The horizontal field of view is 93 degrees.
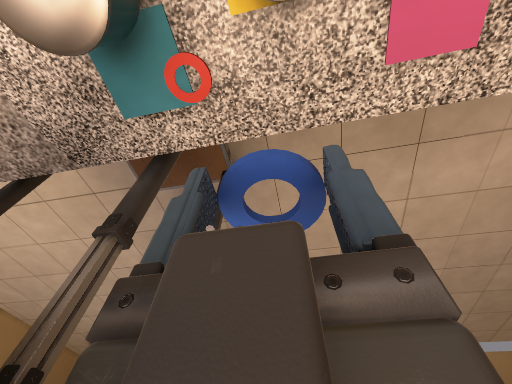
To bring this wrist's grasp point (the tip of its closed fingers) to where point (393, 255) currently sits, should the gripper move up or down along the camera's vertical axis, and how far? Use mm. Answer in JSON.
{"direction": "down", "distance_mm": 28}

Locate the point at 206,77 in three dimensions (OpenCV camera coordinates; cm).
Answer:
(-9.6, -22.3, 47.5)

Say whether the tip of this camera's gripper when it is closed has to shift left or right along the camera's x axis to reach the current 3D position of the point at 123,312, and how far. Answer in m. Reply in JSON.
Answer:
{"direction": "left", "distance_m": 0.045}

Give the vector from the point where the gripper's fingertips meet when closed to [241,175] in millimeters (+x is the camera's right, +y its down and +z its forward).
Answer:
(-16, 0, -3)

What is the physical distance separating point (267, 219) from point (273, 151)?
5.7 cm

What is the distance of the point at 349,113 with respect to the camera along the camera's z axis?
0.514m

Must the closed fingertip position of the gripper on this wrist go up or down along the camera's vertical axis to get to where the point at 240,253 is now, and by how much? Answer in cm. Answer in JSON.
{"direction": "down", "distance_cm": 2.4}

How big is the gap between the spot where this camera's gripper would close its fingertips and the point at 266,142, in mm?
1291

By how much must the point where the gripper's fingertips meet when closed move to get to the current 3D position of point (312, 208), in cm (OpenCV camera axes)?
(3.3, 2.2, 1.2)

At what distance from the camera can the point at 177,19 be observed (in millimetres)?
427

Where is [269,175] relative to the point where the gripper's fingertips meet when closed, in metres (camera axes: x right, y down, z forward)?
(0.002, 0.000, -0.003)

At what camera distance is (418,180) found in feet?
5.024

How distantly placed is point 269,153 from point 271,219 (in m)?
0.057

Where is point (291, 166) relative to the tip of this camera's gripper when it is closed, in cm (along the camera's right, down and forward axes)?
(1.5, -0.5, -0.8)

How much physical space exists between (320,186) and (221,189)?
2.56 inches

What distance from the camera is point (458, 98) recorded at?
48.6cm

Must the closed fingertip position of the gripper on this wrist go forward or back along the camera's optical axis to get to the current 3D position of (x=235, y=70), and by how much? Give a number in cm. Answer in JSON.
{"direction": "forward", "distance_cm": 31.5}

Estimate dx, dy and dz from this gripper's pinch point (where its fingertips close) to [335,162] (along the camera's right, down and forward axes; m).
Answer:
(0.035, -0.005, -0.030)

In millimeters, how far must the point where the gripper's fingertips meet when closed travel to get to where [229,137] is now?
424

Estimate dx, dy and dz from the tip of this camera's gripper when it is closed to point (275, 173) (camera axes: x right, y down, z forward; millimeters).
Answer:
(6, -1, -4)
